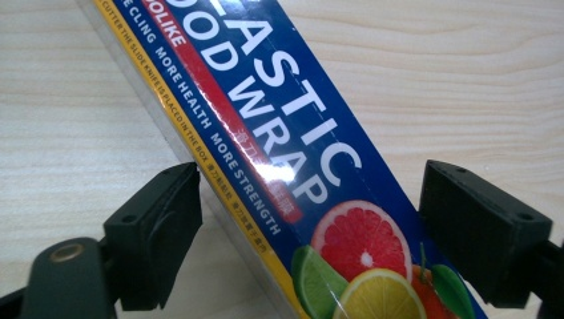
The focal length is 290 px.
real distance the point at (73, 117) to the point at (519, 273) = 6.2 inches
more distant: the point at (193, 144) or the point at (127, 97) = The point at (127, 97)
the point at (468, 206) → the point at (116, 87) length = 5.5 inches
depth of the point at (355, 200) = 3.5 inches
lens-to-point at (116, 87) distance = 5.0 inches
